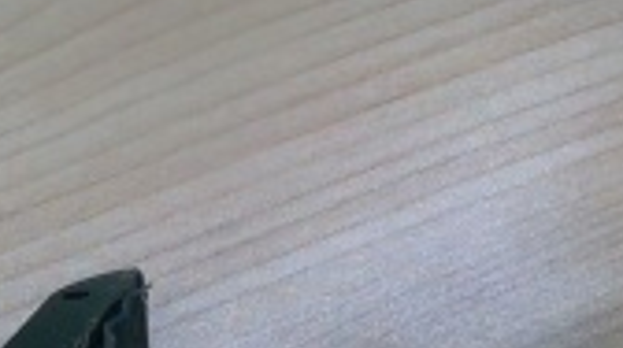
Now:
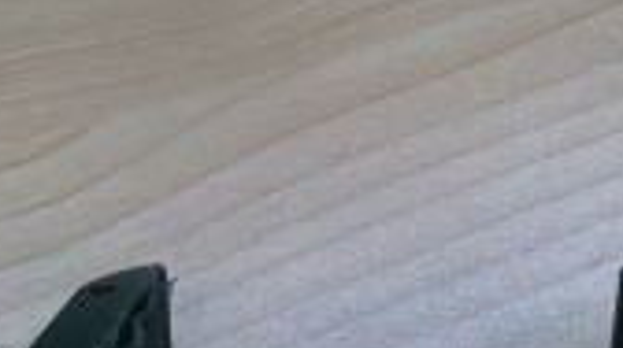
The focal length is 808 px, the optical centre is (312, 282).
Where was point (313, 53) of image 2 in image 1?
out of view
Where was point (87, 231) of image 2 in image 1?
out of view
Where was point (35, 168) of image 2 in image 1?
out of view
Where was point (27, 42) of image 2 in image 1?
out of view
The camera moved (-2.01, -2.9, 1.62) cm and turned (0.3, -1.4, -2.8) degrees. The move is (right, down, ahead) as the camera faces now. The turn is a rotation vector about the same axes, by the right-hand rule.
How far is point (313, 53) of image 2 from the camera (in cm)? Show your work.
Same point in image 1: out of view, so can't triangulate
Estimated depth ≈ 14.3 cm
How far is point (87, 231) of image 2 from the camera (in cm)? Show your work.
Same point in image 1: out of view, so can't triangulate
Estimated depth ≈ 12.5 cm
